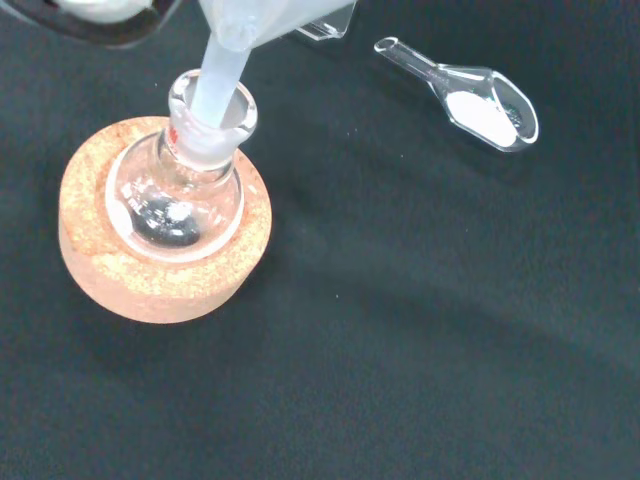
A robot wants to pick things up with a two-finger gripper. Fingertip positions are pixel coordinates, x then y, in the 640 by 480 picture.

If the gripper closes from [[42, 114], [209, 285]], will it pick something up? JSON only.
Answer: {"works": false, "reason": "misses"}

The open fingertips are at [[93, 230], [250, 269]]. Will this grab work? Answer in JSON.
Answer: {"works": false, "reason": "misses"}

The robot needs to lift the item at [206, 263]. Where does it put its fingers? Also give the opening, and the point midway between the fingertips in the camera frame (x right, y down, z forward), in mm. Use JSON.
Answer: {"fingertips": [[79, 105], [287, 222]], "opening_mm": 74, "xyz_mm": [-44, -24, 198]}

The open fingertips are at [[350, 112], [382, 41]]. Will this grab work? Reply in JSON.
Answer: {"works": false, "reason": "off_balance"}

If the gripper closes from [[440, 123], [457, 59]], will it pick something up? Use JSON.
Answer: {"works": true}

